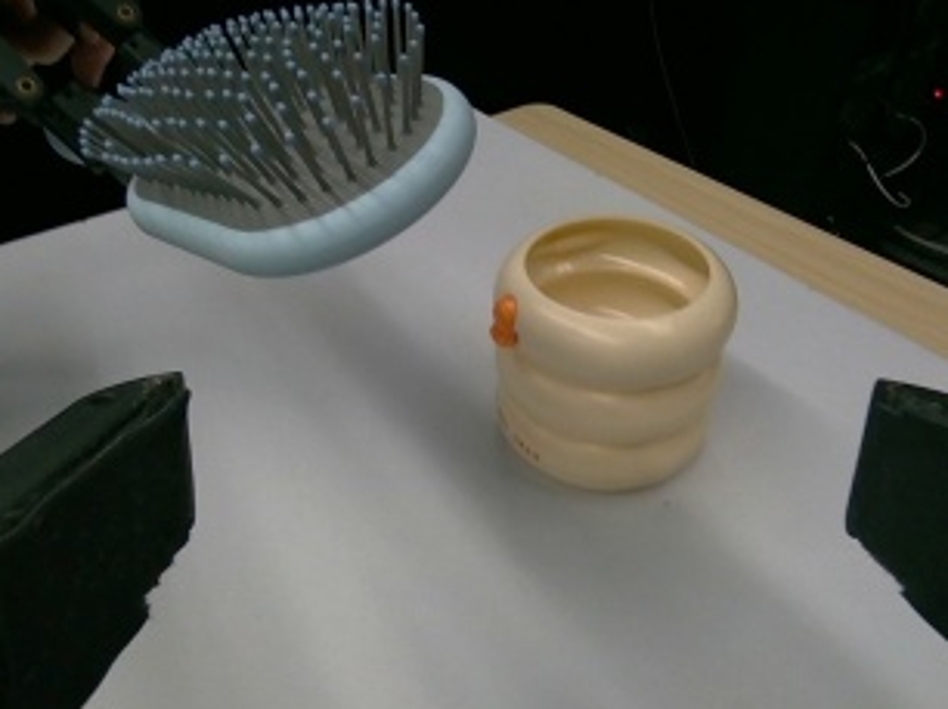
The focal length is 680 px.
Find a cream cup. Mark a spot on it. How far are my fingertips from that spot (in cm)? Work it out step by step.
Where the fingertips would meet: at (504, 382), depth ≈ 11.2 cm
Cream cup: at (614, 351), depth ≈ 25.6 cm
Ahead = object depth − fingertip depth = 25.6 − 11.2 = 14.4 cm
Right of the fingertips ≈ 5.3 cm
Down from the fingertips ≈ -0.3 cm
Distance = √(ahead² + right² + down²) = √(14.4² + 5.3² + (-0.3)²) = 15.3 cm
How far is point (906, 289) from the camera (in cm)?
44.9
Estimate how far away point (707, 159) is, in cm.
148.3
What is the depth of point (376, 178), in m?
0.148
